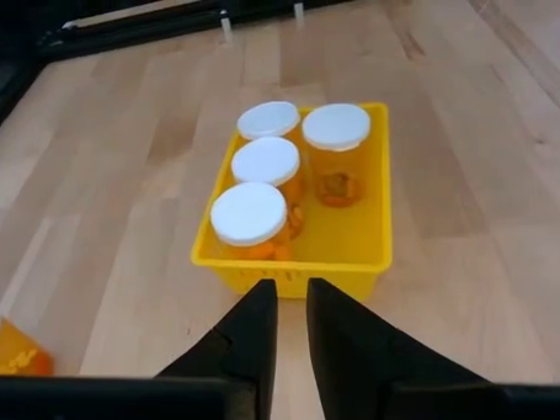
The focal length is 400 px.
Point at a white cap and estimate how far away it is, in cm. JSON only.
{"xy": [250, 208], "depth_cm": 23.4}
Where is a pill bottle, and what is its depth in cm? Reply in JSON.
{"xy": [337, 125], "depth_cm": 26.8}
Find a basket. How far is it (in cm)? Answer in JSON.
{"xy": [342, 244], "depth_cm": 28.1}
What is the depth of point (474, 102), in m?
0.357
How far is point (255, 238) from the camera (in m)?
0.222
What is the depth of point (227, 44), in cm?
53.7
